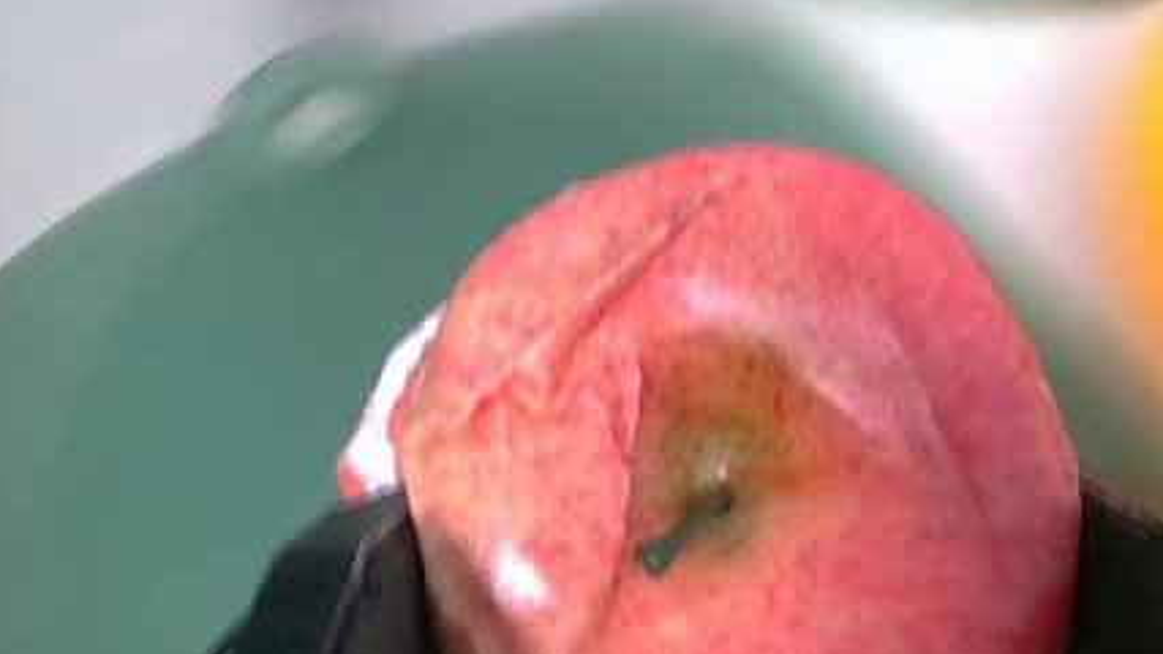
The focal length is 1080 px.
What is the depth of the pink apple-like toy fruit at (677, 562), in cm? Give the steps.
Real size: about 5.4 cm
Edge pixels: (439, 636), (1069, 441)
Size in the image = sqrt((1069 - 439)^2 + (636 - 441)^2) = 659 px
Depth = focal length * real size / size in the image = 1080 * 5.4 / 659 = 8.8 cm
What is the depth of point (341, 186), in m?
0.219
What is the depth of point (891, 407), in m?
0.087
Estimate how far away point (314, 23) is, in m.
0.245
